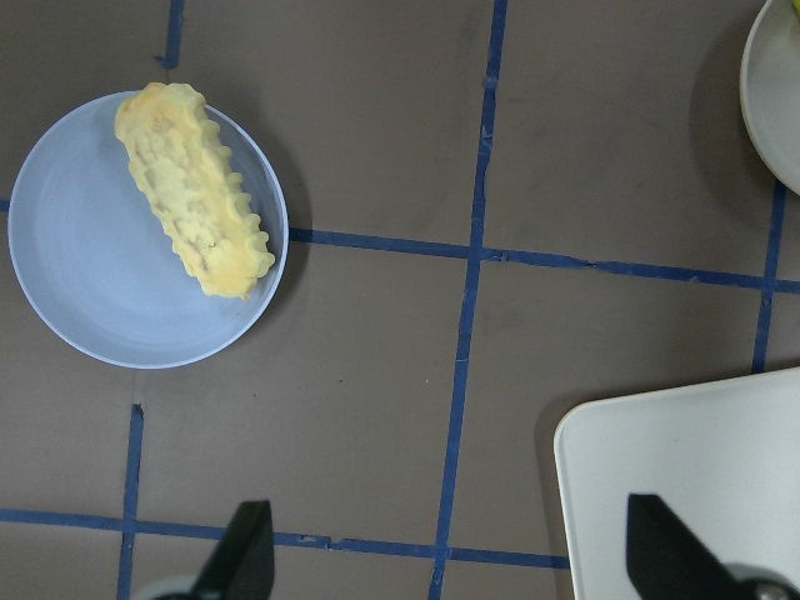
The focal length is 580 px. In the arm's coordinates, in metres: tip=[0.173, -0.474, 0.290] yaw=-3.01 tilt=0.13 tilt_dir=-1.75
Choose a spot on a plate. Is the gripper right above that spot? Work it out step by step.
Plate: at (101, 275)
Going straight down, the gripper lands at: (405, 380)
Offset right in the image ~ -0.227 m
Offset up in the image ~ 0.085 m
Image right, in the arm's axes = (cos(yaw), sin(yaw)) = (cos(-3.01), sin(-3.01)) = (-0.991, -0.131)
Image up, in the arm's axes = (-sin(yaw), cos(yaw)) = (0.131, -0.991)
Move = offset right * image right + offset up * image up = -0.227 * (-0.991, -0.131) + 0.085 * (0.131, -0.991) = (0.236, -0.054) m
Goal = tip + move = (0.173, -0.474) + (0.236, -0.054) = (0.409, -0.528) m
Length of the move = sqrt(0.236**2 + (-0.054)**2) = 0.242 m
Lined up (within 0.02 m)? 0.242 >= 0.02, so no
